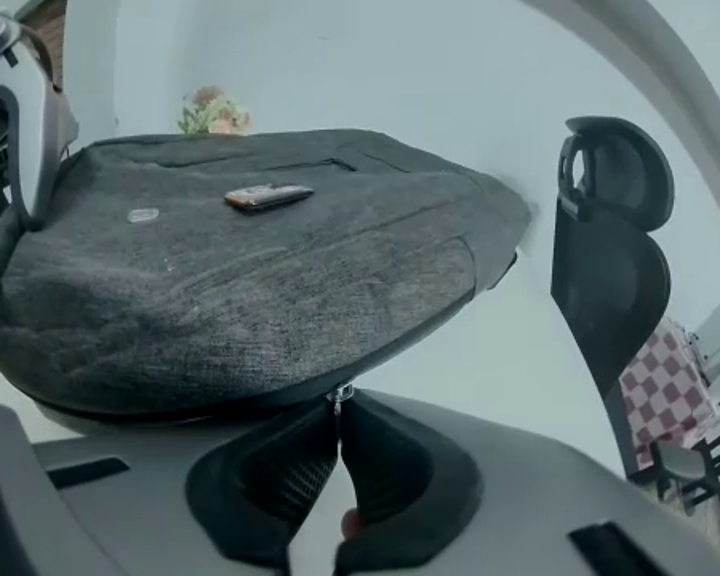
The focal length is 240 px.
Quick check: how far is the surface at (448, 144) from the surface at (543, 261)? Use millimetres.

535 mm.

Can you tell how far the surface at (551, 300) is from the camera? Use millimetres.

296 mm.

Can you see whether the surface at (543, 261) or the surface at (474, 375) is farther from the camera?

The surface at (543, 261).

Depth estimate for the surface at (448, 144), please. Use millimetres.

579 mm.

